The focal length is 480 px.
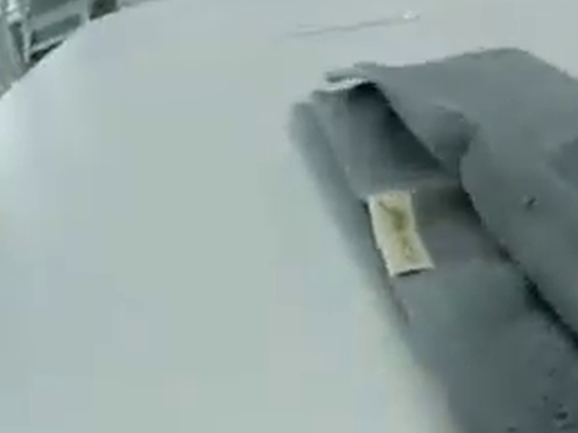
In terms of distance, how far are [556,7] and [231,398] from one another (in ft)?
1.893

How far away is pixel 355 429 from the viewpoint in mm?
135

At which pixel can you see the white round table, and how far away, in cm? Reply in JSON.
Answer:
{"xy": [113, 288], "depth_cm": 21.5}

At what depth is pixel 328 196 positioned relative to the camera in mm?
233

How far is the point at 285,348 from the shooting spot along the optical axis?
166mm

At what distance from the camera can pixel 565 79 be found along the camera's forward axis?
0.266 metres

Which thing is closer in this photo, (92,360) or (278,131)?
(92,360)

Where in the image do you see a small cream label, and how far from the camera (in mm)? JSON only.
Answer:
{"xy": [397, 234], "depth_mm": 187}

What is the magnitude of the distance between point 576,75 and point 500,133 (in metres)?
0.167

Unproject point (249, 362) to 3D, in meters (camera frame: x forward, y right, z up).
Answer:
(0.165, -0.016, -0.050)

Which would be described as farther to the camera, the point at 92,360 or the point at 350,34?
the point at 350,34

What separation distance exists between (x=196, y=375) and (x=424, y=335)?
84 millimetres

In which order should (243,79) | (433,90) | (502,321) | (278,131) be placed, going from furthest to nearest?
1. (243,79)
2. (278,131)
3. (433,90)
4. (502,321)

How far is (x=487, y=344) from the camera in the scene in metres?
0.137

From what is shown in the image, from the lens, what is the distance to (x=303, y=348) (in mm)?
164

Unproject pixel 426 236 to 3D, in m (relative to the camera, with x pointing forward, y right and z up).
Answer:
(0.182, 0.054, -0.008)

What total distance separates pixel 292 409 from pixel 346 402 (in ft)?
0.059

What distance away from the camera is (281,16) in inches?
22.35

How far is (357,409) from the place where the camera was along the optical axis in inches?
5.50
